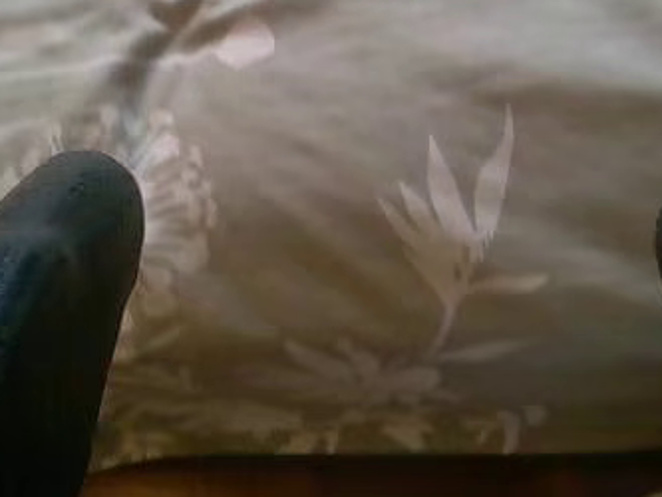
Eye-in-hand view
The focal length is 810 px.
- camera range to the spot at 418,140: 0.264 m
- the spot at 503,205 camera distance: 0.260 m
- Euclidean the spot at 380,16–the spot at 394,251: 0.083 m
- camera-to-spot at 160,263 distance: 0.277 m
- the spot at 368,396 observed depth: 0.319 m
- camera depth of the spot at 380,16: 0.277 m
- the spot at 72,92 observed depth: 0.289 m
